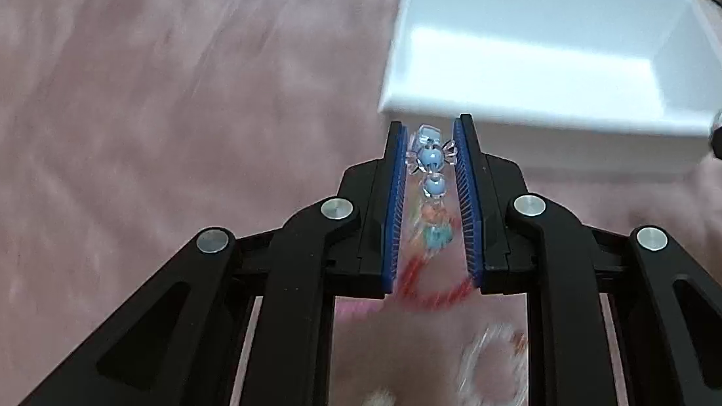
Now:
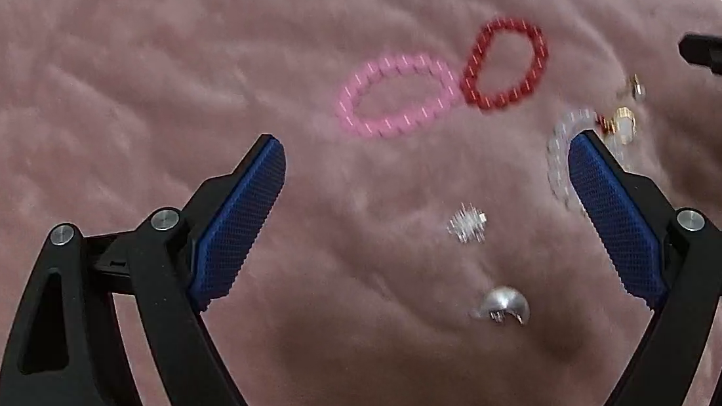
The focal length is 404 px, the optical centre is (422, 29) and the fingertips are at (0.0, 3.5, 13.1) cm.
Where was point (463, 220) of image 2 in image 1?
[376, 400]
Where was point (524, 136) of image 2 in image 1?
[446, 339]
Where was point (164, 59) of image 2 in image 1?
[133, 181]
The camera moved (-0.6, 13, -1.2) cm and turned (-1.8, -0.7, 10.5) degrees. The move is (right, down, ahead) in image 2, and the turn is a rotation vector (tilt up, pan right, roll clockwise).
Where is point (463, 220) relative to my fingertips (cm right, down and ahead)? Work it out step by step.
In image 1: (376, 400)
Lens distortion: too large to triangulate
Depth by eye ≈ 19.3 cm
Right of the camera ≈ 2.1 cm
Down from the camera ≈ 9.9 cm
Offset = (right, down, depth) − fingertips = (2.1, 9.9, 19.3) − (0.0, 3.5, 13.1) = (2.1, 6.4, 6.2) cm
Would closing now pinch that exact spot? no
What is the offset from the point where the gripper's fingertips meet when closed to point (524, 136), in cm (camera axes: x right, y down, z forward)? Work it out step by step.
In image 1: (446, 339)
Lens distortion: too large to triangulate
Depth by eye ≈ 23.0 cm
Right of the camera ≈ 6.1 cm
Down from the camera ≈ 6.4 cm
Offset = (right, down, depth) − fingertips = (6.1, 6.4, 23.0) − (0.0, 3.5, 13.1) = (6.1, 2.9, 9.9) cm
Would closing now pinch that exact spot? no
